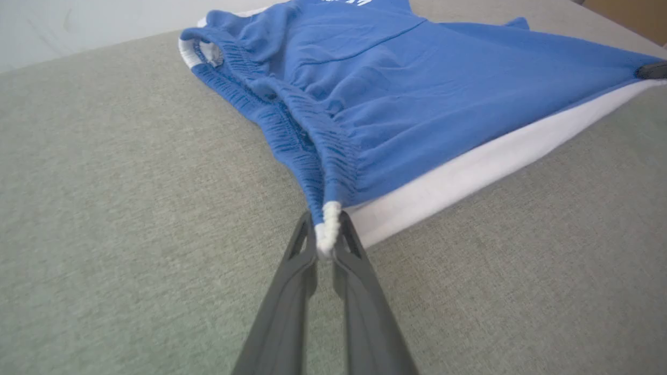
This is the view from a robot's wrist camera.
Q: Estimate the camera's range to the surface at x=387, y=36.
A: 0.262 m
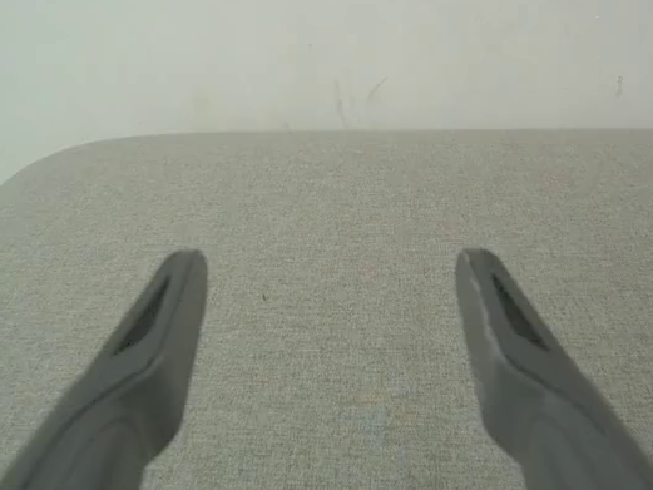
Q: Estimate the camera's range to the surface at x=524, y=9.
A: 0.537 m
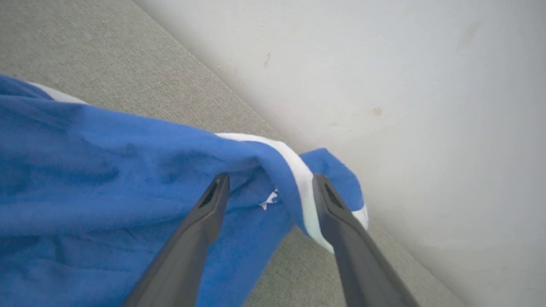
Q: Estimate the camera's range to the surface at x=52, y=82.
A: 0.135 m
